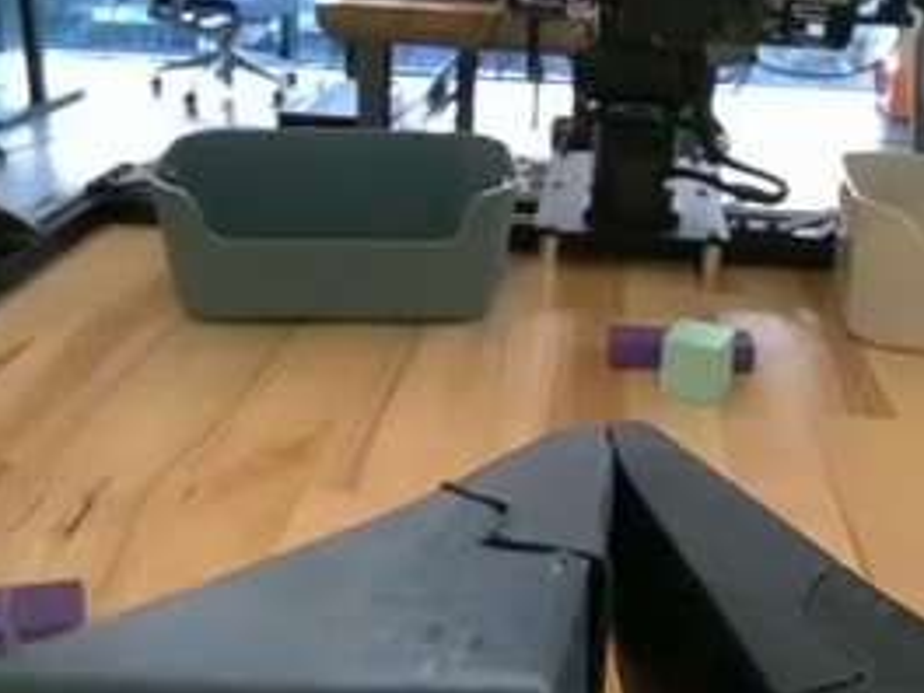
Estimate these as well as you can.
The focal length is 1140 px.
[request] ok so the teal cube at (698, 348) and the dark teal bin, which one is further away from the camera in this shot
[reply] The dark teal bin.
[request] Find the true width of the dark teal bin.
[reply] 18.4 centimeters.
